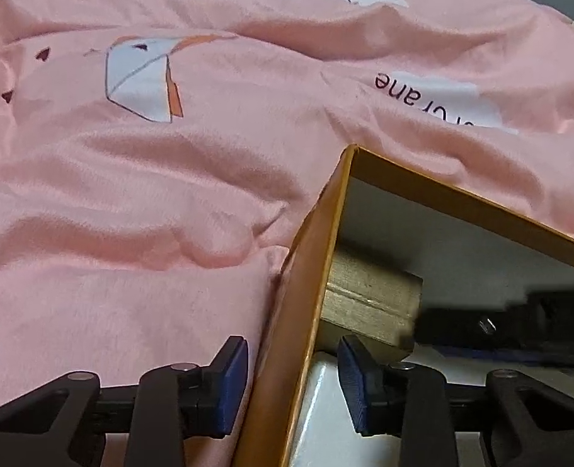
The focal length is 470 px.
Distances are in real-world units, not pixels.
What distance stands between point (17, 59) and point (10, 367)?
10.16 inches

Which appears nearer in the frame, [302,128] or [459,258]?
[459,258]

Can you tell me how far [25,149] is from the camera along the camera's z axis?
9.32 inches

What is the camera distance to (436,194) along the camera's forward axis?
0.196 meters

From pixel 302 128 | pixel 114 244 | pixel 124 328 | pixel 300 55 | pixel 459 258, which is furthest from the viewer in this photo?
pixel 300 55

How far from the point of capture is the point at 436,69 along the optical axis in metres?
0.447

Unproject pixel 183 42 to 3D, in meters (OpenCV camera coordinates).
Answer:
(-0.074, -0.135, 0.309)

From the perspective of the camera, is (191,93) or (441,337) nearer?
(441,337)

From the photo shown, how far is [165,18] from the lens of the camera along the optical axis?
0.348 meters

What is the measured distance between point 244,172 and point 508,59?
372 mm

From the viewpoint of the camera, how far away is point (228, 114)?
276 mm

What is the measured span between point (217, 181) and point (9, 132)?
143 mm

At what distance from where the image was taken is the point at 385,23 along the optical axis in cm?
42.4

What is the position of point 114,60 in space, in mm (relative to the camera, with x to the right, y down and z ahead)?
(-113, -113, 278)

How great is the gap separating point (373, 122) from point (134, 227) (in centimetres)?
22.7

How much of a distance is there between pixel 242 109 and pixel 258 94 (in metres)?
0.024

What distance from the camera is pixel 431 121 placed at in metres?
0.372

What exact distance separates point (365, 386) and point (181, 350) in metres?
0.094

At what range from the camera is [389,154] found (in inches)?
13.64

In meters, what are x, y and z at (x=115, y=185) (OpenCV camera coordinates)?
(-0.085, -0.024, 0.223)

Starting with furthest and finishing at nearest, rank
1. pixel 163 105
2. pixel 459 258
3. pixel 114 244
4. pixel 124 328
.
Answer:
pixel 163 105 > pixel 459 258 > pixel 114 244 > pixel 124 328

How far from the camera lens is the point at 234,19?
368 mm

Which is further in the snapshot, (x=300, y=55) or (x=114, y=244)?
(x=300, y=55)
